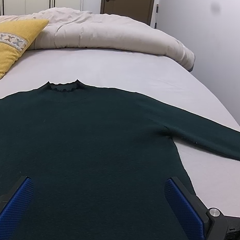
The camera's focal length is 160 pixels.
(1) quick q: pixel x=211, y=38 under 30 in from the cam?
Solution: No
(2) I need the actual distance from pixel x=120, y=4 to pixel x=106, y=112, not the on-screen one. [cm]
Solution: Approximately 274.2 cm.
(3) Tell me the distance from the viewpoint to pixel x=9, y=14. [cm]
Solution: Estimated at 160.1 cm.
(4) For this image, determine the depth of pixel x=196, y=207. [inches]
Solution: The depth is 2.9 in.
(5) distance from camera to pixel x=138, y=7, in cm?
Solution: About 234.8 cm.
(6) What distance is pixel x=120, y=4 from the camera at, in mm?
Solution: It's about 2273 mm away.
